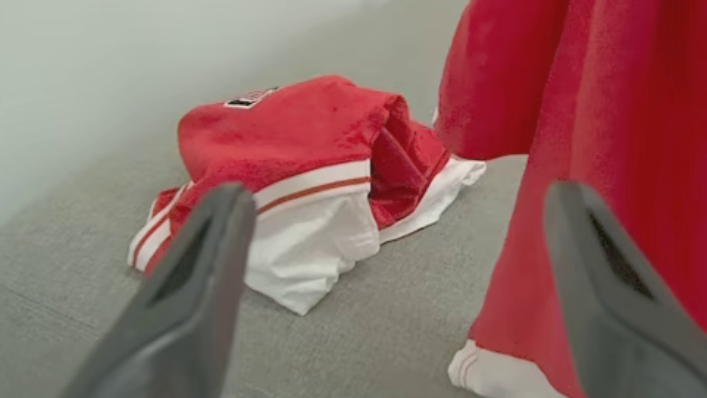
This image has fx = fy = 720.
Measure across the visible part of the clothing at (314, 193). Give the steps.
Actual span ≈ 16.7 cm
Edges: (181, 157), (427, 225)
Span in pixels = √((427 - 181)² + (225 - 157)²) = 255 px
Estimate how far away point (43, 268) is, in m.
0.470
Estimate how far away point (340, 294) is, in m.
0.438
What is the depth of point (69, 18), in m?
0.674
